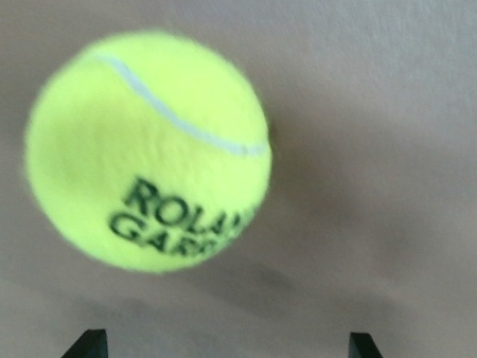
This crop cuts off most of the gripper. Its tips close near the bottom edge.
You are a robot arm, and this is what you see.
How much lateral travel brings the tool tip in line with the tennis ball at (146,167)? Left: 1.9 cm.
